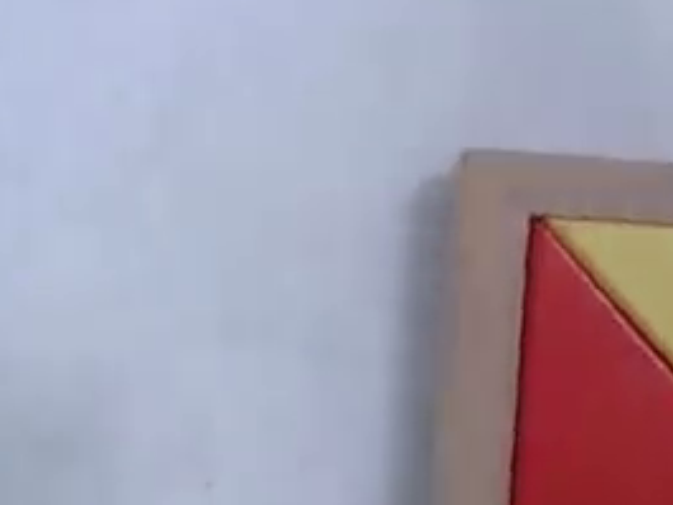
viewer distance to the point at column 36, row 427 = 15 centimetres.
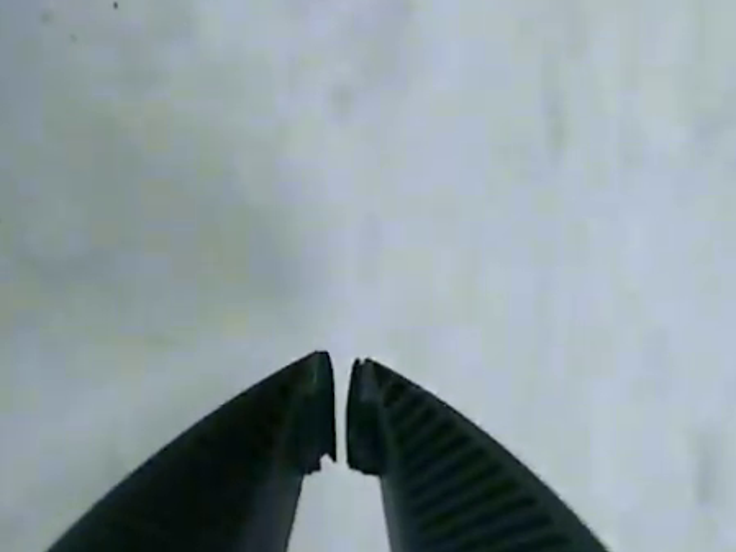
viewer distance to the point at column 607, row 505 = 17 centimetres.
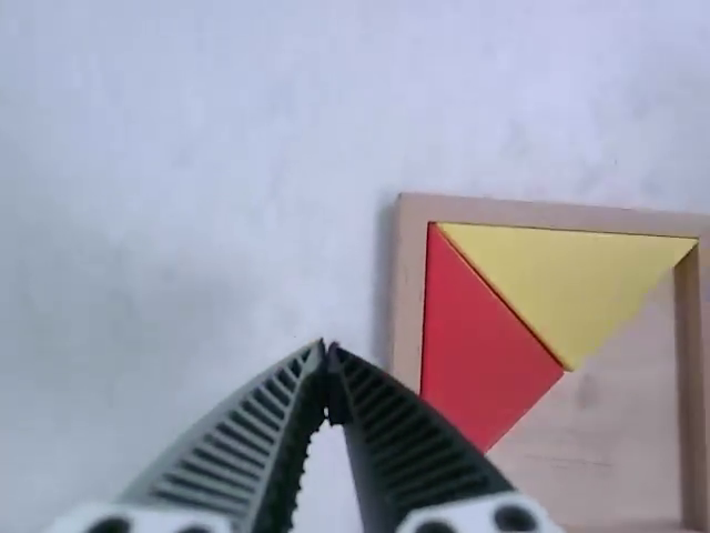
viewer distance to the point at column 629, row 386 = 17 centimetres.
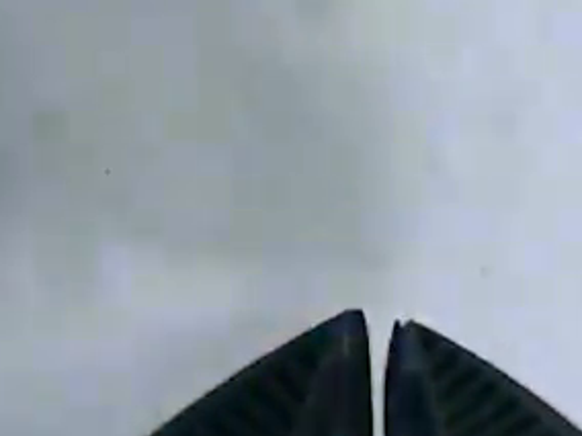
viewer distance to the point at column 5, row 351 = 15 centimetres.
